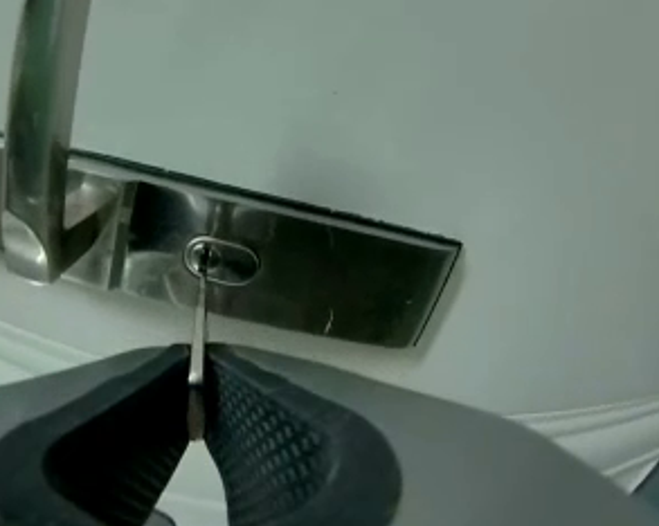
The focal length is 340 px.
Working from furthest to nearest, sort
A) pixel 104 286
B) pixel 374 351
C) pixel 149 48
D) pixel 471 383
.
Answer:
1. pixel 471 383
2. pixel 374 351
3. pixel 104 286
4. pixel 149 48

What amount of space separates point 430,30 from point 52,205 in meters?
0.18

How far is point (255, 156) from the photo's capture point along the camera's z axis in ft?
0.50

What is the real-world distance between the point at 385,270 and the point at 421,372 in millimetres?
90

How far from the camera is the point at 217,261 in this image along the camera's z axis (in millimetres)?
158

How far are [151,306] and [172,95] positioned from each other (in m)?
0.12

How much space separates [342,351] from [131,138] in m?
0.17

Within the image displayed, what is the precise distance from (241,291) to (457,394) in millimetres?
179

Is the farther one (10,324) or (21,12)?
(10,324)

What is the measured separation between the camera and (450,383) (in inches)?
9.71

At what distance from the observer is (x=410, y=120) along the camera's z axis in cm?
16.3

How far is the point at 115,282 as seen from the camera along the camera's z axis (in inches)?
5.89

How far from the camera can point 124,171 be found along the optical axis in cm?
13.2

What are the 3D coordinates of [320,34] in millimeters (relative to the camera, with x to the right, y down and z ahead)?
(2, -102, 136)

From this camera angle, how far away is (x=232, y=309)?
17.3 centimetres

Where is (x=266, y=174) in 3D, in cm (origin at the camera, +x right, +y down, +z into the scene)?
(-2.8, -4.2, 15.6)

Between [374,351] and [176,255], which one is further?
[374,351]

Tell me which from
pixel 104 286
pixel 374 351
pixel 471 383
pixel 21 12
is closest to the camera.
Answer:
pixel 21 12

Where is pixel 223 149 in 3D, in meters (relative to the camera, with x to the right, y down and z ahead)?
(-0.047, -0.052, 0.146)

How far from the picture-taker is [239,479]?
0.09 meters

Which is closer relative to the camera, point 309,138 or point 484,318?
point 309,138

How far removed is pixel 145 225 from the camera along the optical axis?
0.14 metres

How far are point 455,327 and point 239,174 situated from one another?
162mm
